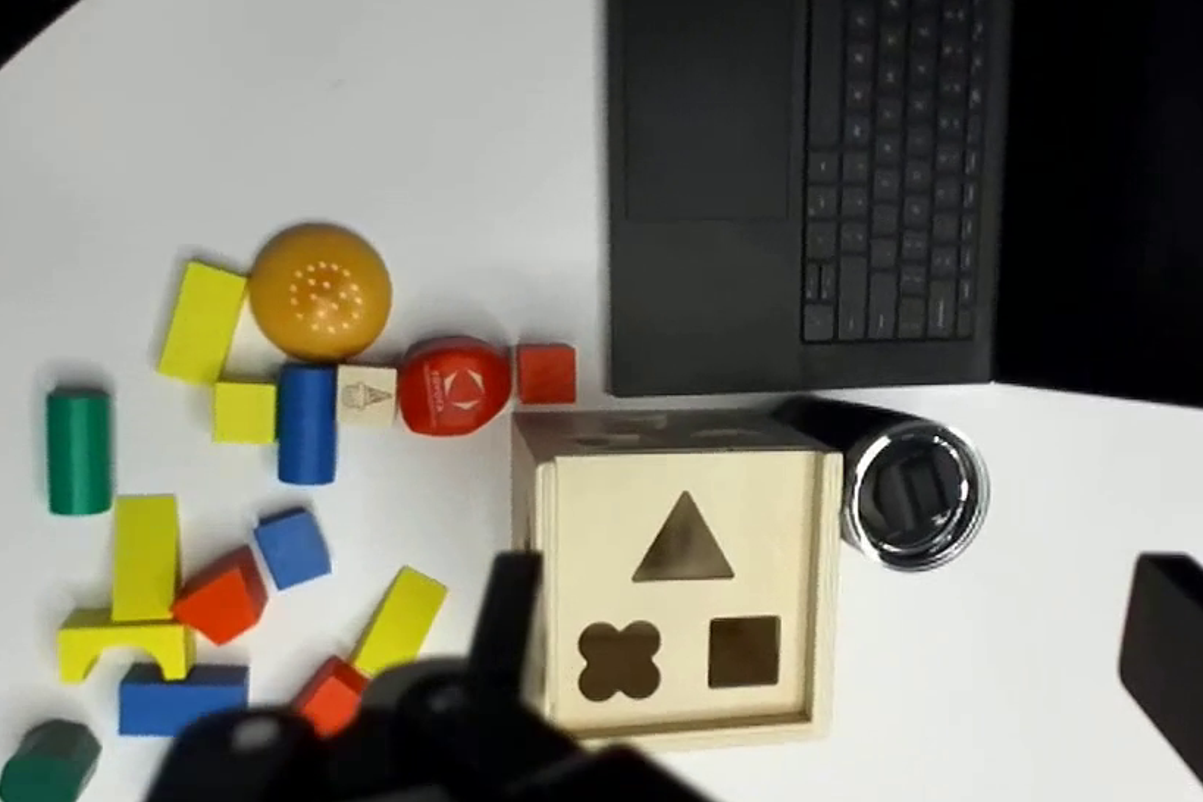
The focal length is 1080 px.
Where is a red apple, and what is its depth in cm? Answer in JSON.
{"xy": [454, 385], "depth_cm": 53.6}
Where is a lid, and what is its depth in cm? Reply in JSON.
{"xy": [686, 601], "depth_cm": 49.0}
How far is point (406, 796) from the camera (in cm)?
11.1
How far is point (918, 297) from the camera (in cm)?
61.0
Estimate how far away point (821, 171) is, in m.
0.588
